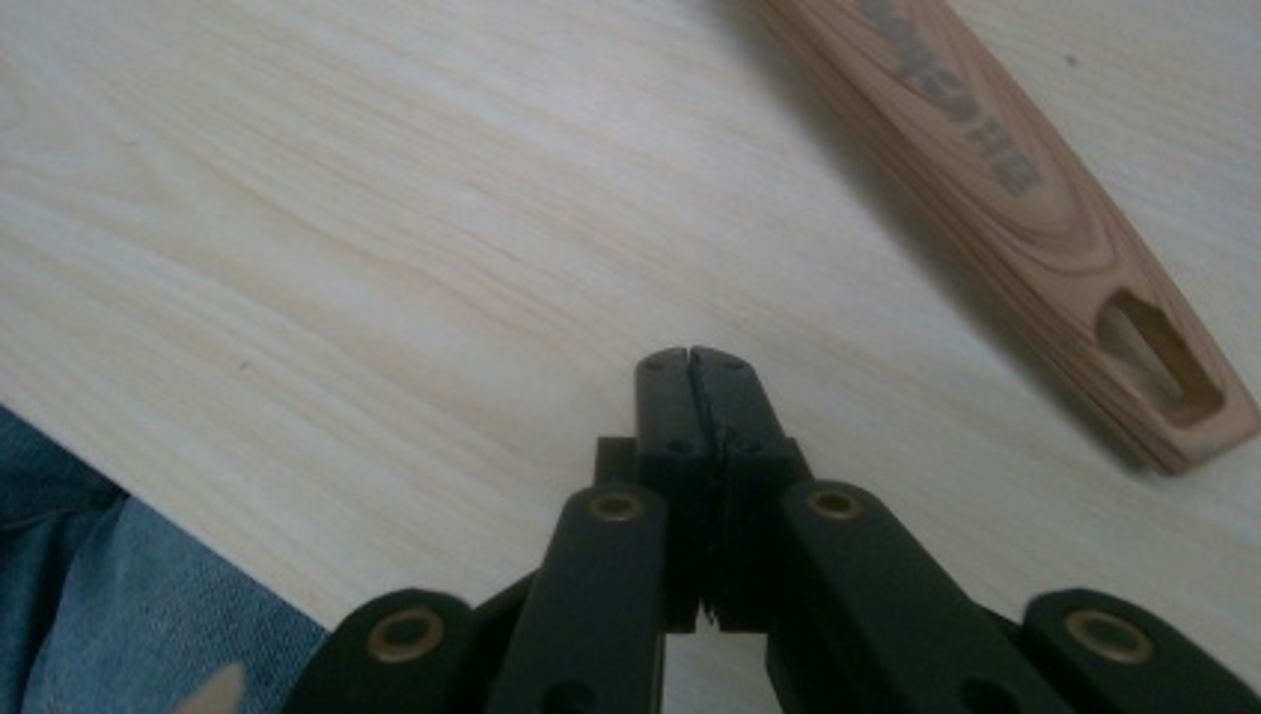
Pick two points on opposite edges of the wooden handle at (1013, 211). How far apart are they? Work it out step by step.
Physical size ≈ 2.4 cm
Edges: (964, 251), (1078, 159)
Size in pixels = √((1078 - 964)² + (251 - 159)²) = 146 px
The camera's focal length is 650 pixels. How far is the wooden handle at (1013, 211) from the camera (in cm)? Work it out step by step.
Depth = focal length · physical size / size in pixels = 650 · 2.4 / 146 = 10.7 cm
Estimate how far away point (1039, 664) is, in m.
0.054
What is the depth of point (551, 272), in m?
0.134
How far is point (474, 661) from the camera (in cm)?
5.5
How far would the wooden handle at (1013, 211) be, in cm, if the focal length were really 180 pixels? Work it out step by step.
Depth = focal length · physical size / size in pixels = 180 · 2.4 / 146 = 3.0 cm
